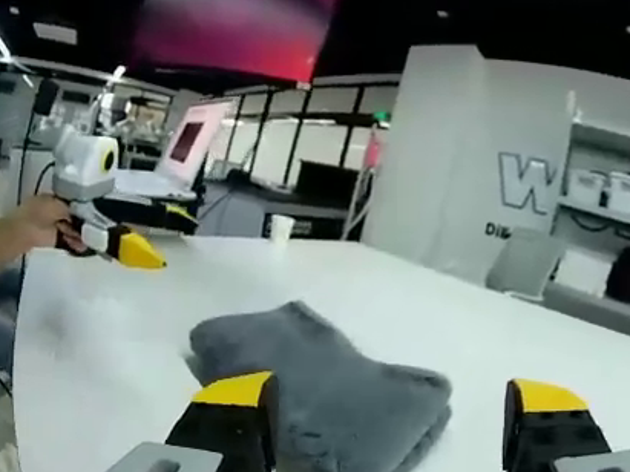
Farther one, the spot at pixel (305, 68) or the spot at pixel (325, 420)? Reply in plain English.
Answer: I think the spot at pixel (305, 68).
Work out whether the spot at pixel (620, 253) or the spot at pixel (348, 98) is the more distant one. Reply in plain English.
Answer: That's the spot at pixel (348, 98).
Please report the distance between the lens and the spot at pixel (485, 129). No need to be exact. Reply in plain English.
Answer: About 2.5 m from the camera.
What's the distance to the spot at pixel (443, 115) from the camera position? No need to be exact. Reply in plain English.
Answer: 2.7 m or so.
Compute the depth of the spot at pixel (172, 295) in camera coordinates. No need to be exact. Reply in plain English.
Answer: The camera is 0.5 m from the spot at pixel (172, 295).
